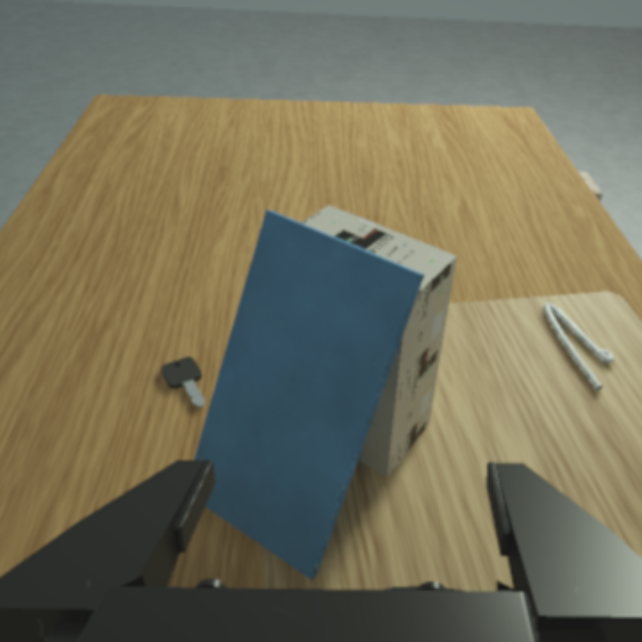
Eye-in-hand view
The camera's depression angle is 40 deg.
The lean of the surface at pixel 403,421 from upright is 0 deg.
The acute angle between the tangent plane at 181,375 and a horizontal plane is 1 deg.
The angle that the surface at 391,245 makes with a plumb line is 90 deg.
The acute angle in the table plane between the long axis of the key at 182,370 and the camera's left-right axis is 61 deg.
